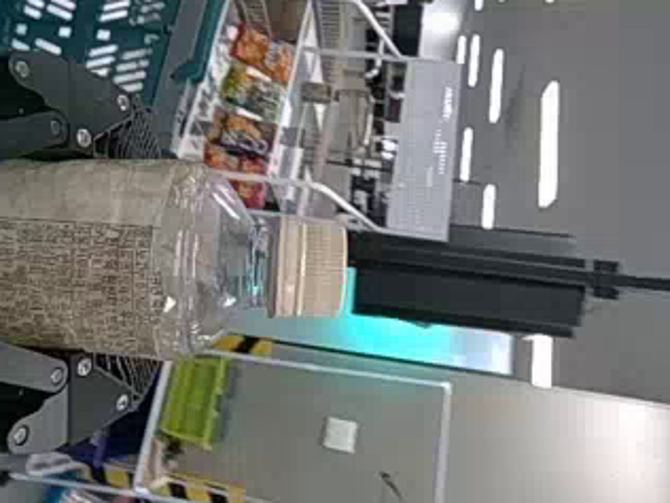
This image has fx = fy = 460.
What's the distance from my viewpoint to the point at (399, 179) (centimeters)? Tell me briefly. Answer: Measured from the camera, the point at (399, 179) is 152.7 centimeters away.
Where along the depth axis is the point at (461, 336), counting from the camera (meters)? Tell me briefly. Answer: From where the picture was taken, the point at (461, 336) is about 2.120 meters away.
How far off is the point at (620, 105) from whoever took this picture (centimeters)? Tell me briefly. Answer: The depth of the point at (620, 105) is 313.6 centimeters.
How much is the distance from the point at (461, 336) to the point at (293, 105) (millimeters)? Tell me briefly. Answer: From the point at (461, 336) to the point at (293, 105) it is 1280 millimeters.
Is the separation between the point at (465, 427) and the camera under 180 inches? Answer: Yes.
